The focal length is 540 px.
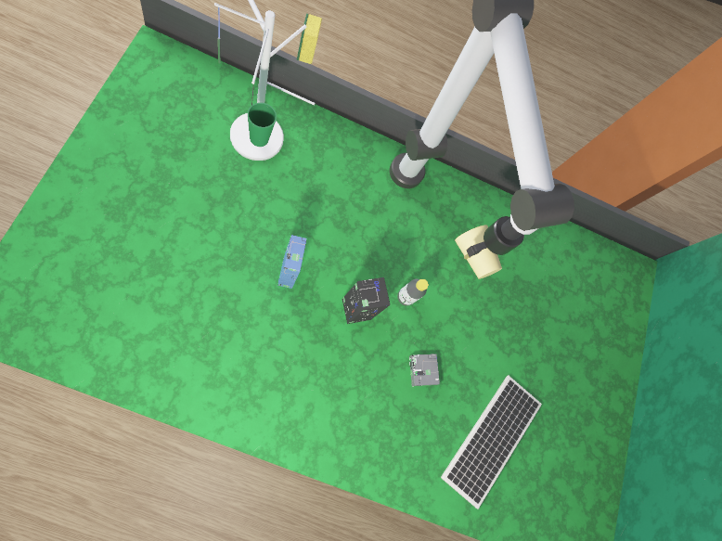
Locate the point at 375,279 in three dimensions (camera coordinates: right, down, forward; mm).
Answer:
(37, 24, 1368)

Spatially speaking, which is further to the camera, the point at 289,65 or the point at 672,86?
the point at 672,86

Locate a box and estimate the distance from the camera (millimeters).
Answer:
(366,300), 1347 millimeters

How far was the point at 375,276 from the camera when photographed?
1.583 meters

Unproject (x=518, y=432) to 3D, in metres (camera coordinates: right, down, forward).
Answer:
(0.451, 0.465, 1.533)

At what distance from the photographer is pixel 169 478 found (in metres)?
2.113

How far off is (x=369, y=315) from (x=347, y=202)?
37.6 cm

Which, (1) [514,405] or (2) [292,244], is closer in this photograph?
(2) [292,244]

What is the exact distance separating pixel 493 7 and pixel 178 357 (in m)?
1.096

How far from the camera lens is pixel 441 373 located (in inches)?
60.89

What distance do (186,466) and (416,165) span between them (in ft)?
4.910

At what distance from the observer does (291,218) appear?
5.157 ft

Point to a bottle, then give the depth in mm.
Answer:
(412, 291), 1479 mm

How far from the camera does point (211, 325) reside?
1431mm

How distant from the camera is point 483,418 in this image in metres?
1.524

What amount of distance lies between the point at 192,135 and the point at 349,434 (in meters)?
0.968

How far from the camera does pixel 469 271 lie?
1.662 m

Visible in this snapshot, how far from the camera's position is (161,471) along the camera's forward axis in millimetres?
2113
